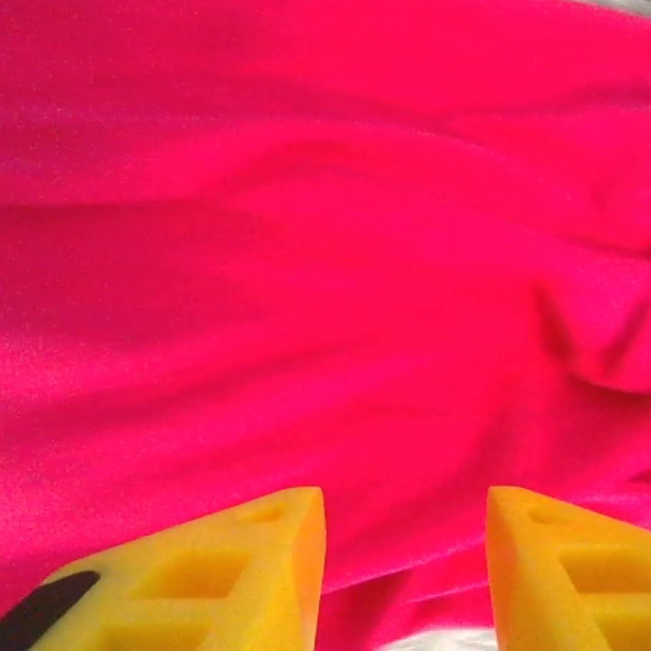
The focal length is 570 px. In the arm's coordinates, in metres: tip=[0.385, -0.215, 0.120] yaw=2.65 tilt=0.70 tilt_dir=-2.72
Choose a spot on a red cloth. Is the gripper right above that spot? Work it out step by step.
Red cloth: pixel (404, 238)
Spot straight below the gripper: (268, 441)
Error right in the picture ~ 0.047 m
Error up in the picture ~ 0.067 m
Picture right, in the arm's axes = (cos(yaw), sin(yaw)) = (cos(2.65), sin(2.65)) = (-0.882, 0.472)
Picture up, in the arm's axes = (-sin(yaw), cos(yaw)) = (-0.472, -0.882)
Move = error right * picture right + error up * picture up = 0.047 * (-0.882, 0.472) + 0.067 * (-0.472, -0.882) = (-0.073, -0.037) m
New position = tip + move = (0.385, -0.215) + (-0.073, -0.037) = (0.312, -0.252) m
Distance to move = sqrt((-0.073)**2 + (-0.037)**2) = 0.082 m
Lined up (within 0.02 m)? 0.082 >= 0.02, so no
